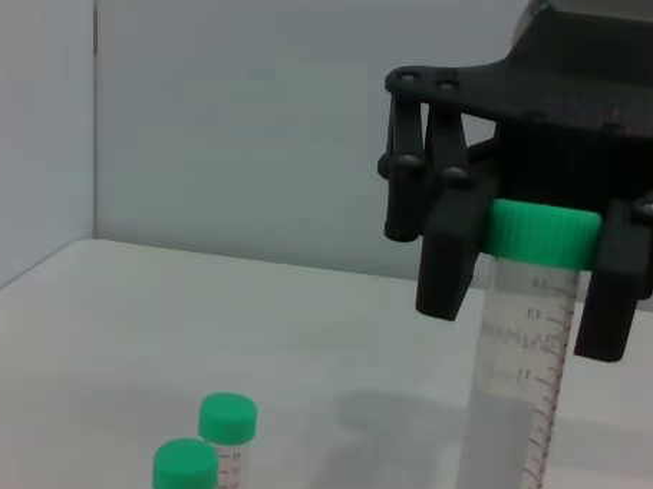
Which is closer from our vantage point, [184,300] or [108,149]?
[184,300]

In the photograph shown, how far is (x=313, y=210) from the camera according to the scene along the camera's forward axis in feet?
2.689

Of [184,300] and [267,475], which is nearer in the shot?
[267,475]

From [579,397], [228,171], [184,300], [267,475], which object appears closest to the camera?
[267,475]

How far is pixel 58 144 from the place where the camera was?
29.49 inches

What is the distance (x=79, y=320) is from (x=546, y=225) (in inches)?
19.57

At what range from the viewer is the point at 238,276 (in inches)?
30.78

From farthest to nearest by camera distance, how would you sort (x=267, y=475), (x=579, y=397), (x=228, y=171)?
(x=228, y=171), (x=579, y=397), (x=267, y=475)

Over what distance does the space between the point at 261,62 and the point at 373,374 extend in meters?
0.315

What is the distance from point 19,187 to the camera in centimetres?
69.3

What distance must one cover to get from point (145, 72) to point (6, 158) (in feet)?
0.595

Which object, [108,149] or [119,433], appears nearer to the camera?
[119,433]

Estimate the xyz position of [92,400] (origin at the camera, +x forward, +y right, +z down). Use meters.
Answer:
(0.540, -0.146, 0.098)

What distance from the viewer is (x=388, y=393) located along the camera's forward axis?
1.955 ft

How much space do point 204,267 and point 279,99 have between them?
0.550ft

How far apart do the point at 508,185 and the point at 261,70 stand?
0.543m

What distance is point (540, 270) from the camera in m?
0.229

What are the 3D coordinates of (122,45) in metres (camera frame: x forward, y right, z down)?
(0.793, -0.186, -0.183)

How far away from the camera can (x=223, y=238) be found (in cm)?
84.0

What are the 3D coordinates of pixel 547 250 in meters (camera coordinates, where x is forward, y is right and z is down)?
(0.227, 0.056, 0.001)

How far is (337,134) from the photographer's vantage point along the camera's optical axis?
2.604 ft

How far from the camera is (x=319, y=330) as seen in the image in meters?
0.685

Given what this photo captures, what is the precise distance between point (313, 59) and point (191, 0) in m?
0.120
